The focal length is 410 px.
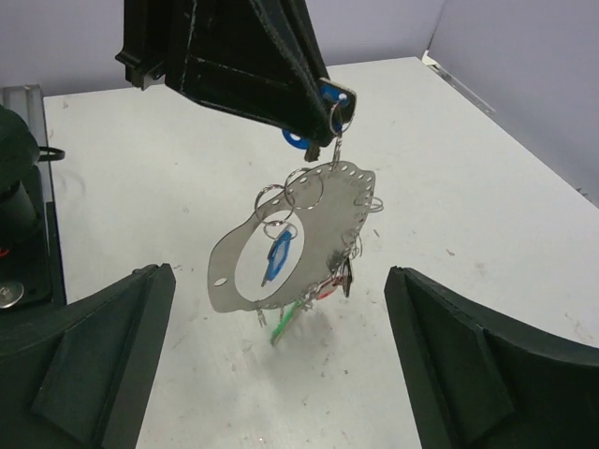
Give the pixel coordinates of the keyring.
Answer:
[278,255]

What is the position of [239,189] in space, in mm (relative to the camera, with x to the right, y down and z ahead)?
(-77, -45, 518)

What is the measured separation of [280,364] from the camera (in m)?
0.37

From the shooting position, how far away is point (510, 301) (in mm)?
464

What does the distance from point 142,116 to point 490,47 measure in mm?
629

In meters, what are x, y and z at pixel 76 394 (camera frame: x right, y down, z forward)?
(-0.046, 0.035, 0.081)

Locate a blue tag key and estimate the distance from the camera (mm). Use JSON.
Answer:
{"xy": [329, 97], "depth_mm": 199}

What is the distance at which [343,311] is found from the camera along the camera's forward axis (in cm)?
42.1

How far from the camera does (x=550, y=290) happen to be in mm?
485

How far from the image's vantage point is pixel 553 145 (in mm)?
692

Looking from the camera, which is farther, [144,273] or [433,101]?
[433,101]

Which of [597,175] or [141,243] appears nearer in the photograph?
[141,243]

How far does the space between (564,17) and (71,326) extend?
0.78 meters

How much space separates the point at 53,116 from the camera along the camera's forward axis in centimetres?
56.0

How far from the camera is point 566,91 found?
654mm

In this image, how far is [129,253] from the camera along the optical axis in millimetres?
429

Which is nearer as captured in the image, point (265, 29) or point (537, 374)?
point (537, 374)

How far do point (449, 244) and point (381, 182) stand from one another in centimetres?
12.6

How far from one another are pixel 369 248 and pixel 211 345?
21.6cm
